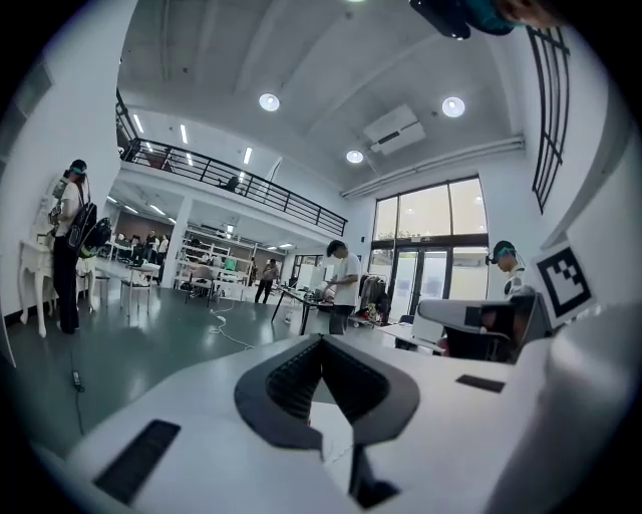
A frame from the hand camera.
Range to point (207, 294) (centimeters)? About 340 centimeters from the camera.
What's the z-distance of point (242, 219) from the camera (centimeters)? It's roughly 451 centimeters from the lens.
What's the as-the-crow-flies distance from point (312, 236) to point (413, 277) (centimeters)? I get 348 centimeters.
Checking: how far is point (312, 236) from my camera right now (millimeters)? Roughly 5219 millimeters from the viewpoint.
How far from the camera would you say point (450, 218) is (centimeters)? 328 centimeters or so.
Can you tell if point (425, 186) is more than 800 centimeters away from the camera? No
